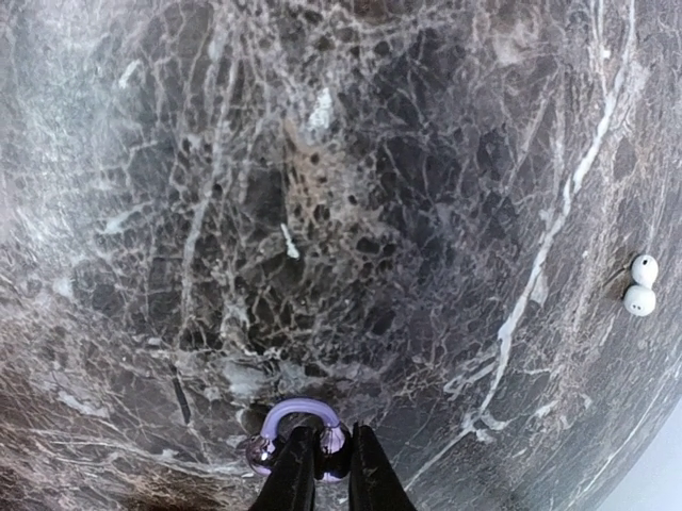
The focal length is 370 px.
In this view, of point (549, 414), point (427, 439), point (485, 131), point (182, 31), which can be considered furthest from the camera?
point (549, 414)

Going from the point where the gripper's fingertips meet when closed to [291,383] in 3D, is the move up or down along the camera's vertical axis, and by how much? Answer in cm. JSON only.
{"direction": "up", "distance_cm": 1.7}

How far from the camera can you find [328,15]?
64 mm

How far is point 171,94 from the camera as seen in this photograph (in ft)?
0.204

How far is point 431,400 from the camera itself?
4.43 inches

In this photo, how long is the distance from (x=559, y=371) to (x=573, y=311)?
0.104 feet

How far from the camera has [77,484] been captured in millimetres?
91

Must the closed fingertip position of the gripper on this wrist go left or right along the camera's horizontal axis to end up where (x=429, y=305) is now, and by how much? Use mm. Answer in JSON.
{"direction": "right", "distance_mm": 27}

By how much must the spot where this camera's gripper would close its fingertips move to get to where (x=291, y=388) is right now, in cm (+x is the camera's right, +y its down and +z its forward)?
(-1.1, -1.6, 0.2)

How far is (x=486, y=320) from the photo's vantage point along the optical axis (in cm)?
10.5

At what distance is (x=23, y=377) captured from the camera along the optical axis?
2.88 inches

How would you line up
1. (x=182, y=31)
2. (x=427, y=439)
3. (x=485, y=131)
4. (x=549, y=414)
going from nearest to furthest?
(x=182, y=31) < (x=485, y=131) < (x=427, y=439) < (x=549, y=414)

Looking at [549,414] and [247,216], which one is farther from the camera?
[549,414]

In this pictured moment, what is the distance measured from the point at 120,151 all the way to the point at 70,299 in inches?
1.47

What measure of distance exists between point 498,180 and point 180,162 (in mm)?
77

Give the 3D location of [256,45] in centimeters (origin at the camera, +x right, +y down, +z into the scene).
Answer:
(-1.5, -4.2, 6.3)

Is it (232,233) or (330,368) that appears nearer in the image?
(232,233)

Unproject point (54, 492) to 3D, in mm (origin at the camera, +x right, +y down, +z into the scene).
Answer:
(-104, 89, 90)

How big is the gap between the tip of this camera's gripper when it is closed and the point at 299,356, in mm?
28

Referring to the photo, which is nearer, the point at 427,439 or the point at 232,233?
the point at 232,233

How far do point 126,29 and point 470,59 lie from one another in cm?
7.6

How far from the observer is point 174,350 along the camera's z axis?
82 millimetres

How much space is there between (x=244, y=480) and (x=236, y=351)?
0.185 ft

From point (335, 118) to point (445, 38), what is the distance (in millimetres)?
33

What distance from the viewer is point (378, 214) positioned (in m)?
0.083

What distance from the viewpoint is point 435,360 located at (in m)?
0.106

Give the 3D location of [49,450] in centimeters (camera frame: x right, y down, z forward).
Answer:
(-9.3, 6.4, 8.3)
